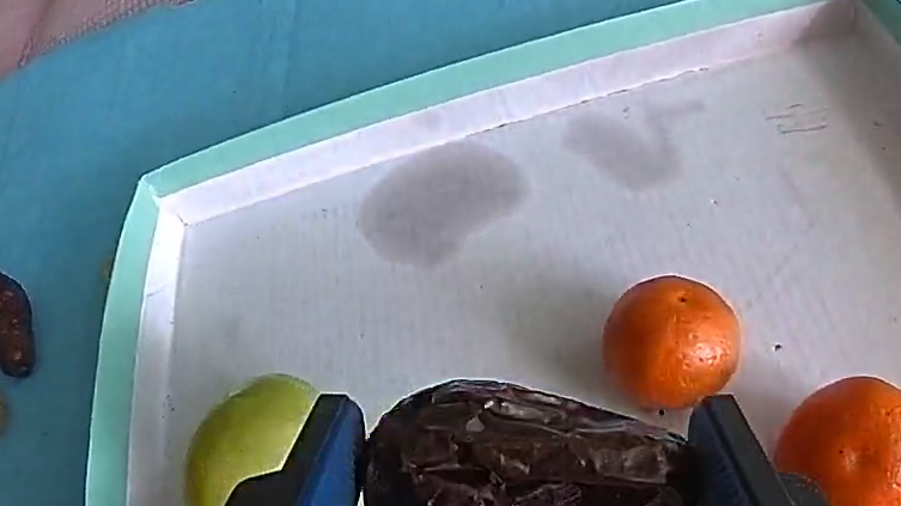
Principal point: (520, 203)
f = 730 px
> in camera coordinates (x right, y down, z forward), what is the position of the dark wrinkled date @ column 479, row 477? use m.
[-0.006, 0.039, 0.107]
